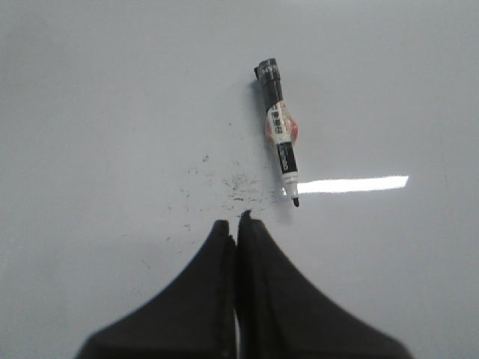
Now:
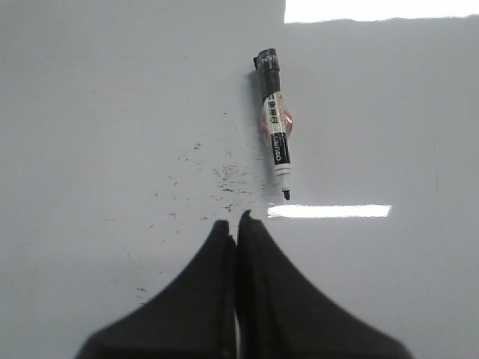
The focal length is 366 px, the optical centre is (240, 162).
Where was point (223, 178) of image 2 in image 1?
[233, 188]
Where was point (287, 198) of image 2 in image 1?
[297, 205]
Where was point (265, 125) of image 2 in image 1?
[270, 134]
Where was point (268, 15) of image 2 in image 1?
[266, 22]
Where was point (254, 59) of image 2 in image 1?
[255, 69]
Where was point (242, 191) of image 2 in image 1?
[253, 199]
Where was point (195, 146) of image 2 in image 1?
[204, 159]
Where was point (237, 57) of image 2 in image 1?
[239, 67]
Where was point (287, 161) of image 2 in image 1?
[294, 169]
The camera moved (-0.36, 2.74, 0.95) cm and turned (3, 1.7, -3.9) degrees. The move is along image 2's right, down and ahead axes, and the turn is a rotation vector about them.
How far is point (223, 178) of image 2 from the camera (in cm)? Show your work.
Same point in image 1: (233, 188)
Lens distortion: small
Without the rotation = (233, 188) rotated by (-3, -1.7, 3.9) degrees = (220, 206)
Shift in y = 206 − 178 = 28 px
Pixels from centre = 206 − 162 = 44 px
Depth = (focal length × move down − pixels from centre × move ahead) ÷ shift = (366 × 2.74 − 44 × 0.95) ÷ 28 = (1002.84 − 41.8) ÷ 28 = 961.04 ÷ 28 = 34.3 cm
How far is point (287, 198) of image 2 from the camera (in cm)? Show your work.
Same point in image 1: (297, 205)
Lens distortion: small
Without the rotation = (297, 205) rotated by (-3, -1.7, 3.9) degrees = (283, 228)
Shift in y = 228 − 198 = 30 px
Pixels from centre = 228 − 162 = 66 px
Depth = (focal length × move down − pixels from centre × move ahead) ÷ shift = (366 × 2.74 − 66 × 0.95) ÷ 30 = (1002.84 − 62.7) ÷ 30 = 940.14 ÷ 30 = 31.3 cm
